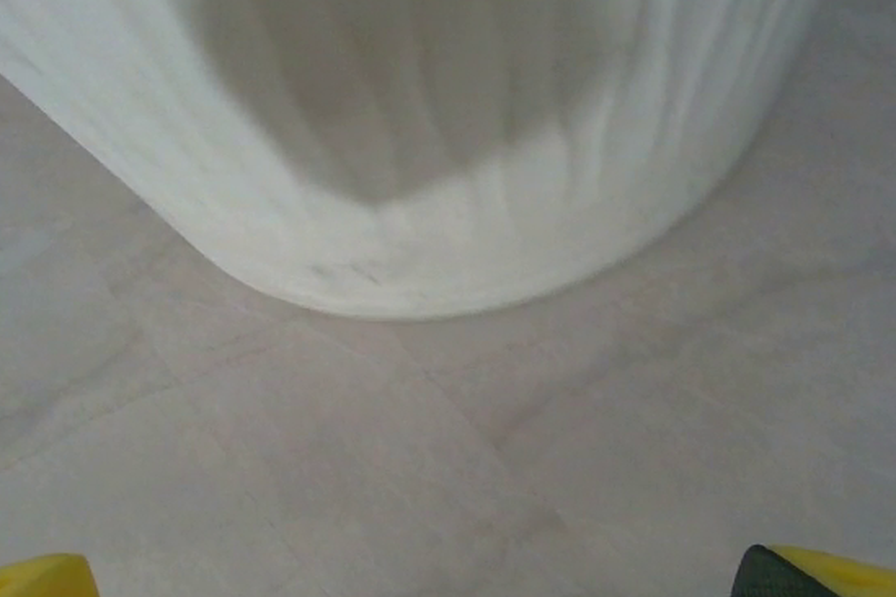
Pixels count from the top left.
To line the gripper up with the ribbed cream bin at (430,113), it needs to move 2 millimeters right.
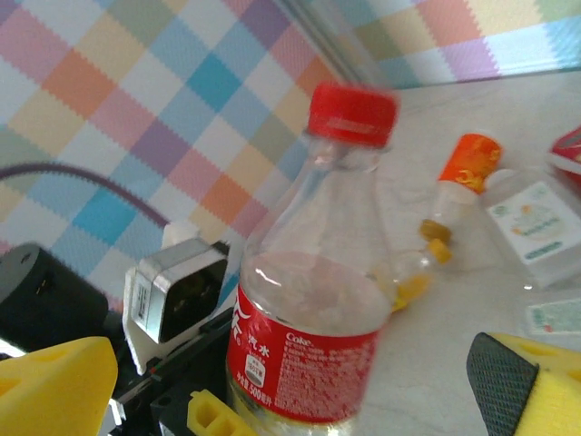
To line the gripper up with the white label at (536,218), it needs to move 248 millimeters right.
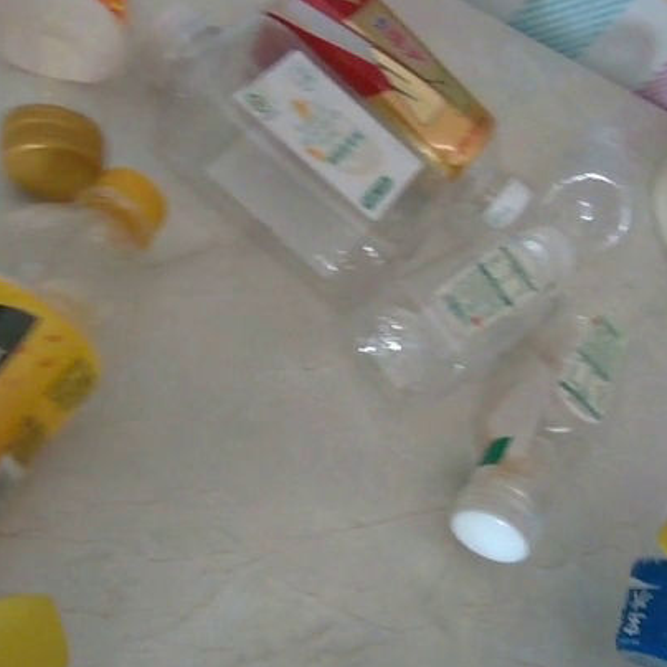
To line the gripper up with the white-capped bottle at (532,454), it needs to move 72 millimeters right.
